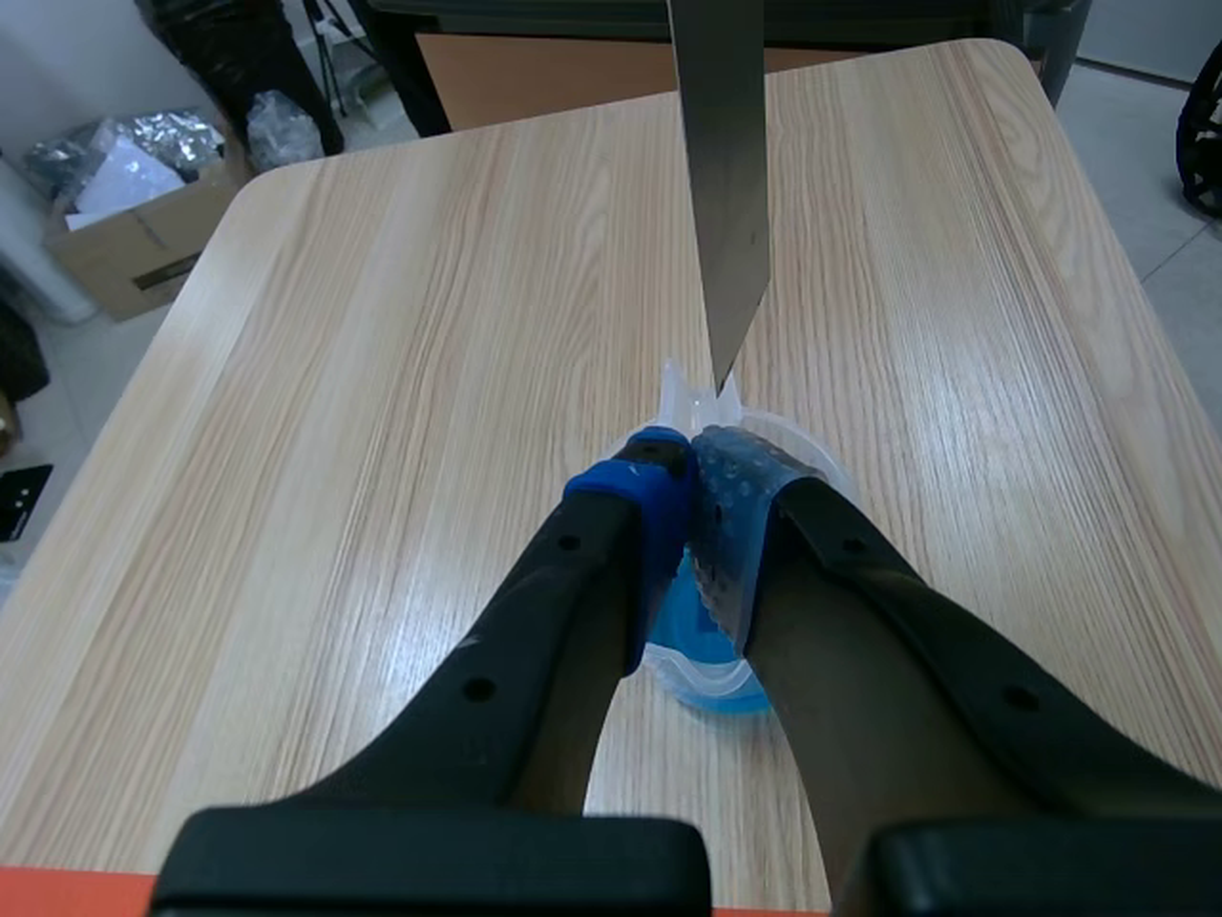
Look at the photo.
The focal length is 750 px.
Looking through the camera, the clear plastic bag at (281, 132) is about two hundred eight centimetres away.
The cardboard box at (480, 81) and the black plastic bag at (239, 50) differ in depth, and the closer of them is the cardboard box.
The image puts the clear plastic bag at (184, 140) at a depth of one hundred ninety-five centimetres.
